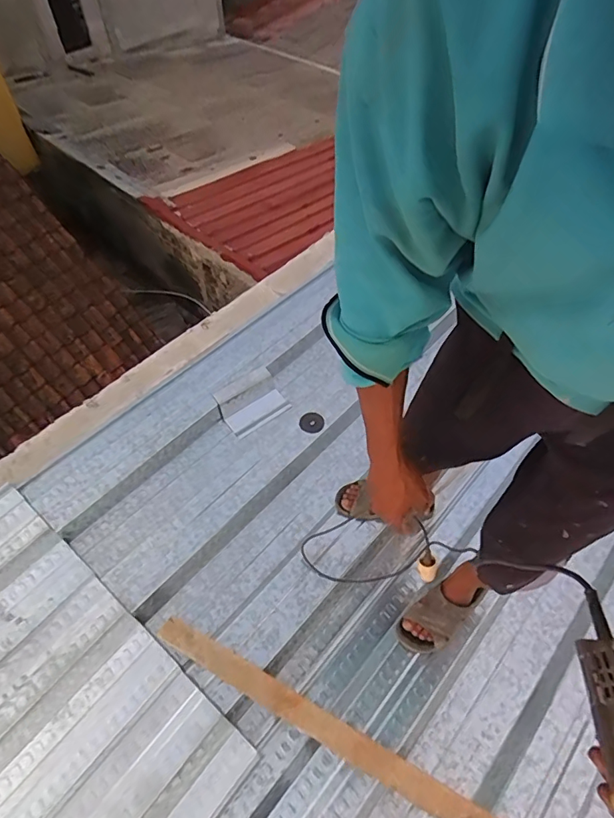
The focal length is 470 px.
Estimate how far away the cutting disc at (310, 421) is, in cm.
147.7
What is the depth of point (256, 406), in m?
1.55
